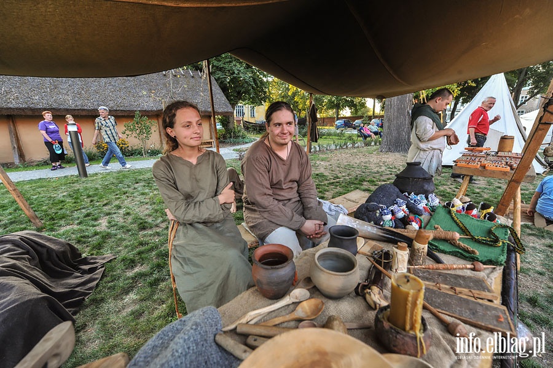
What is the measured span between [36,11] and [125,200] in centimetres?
463

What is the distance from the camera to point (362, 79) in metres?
2.84

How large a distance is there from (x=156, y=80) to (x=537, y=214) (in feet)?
52.7

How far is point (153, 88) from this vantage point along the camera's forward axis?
1276 cm

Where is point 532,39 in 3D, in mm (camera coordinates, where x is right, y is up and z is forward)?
(1964, 1108, 1703)

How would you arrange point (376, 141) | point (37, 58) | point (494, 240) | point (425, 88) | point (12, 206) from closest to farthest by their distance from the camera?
point (37, 58)
point (494, 240)
point (425, 88)
point (12, 206)
point (376, 141)

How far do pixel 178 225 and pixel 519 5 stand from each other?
2.96 meters

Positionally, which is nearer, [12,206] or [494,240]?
[494,240]

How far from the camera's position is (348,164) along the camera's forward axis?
809 centimetres

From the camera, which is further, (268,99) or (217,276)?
(268,99)

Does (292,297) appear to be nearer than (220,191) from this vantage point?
Yes

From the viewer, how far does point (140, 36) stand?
142 centimetres

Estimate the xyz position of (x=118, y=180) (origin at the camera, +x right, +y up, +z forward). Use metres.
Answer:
(-4.57, 0.11, 6.41)

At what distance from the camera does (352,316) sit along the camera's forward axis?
3.33 ft

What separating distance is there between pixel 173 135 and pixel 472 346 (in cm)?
232

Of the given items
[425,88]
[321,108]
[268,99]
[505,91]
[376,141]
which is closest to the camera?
[425,88]

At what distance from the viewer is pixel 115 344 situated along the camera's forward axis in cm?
183

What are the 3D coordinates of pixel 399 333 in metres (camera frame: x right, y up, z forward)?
(0.44, -0.53, 0.79)

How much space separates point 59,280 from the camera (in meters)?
2.38

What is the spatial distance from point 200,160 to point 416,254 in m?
1.87

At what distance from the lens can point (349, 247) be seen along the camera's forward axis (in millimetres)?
1334

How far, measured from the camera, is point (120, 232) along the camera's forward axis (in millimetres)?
3633

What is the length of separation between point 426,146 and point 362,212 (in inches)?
84.2
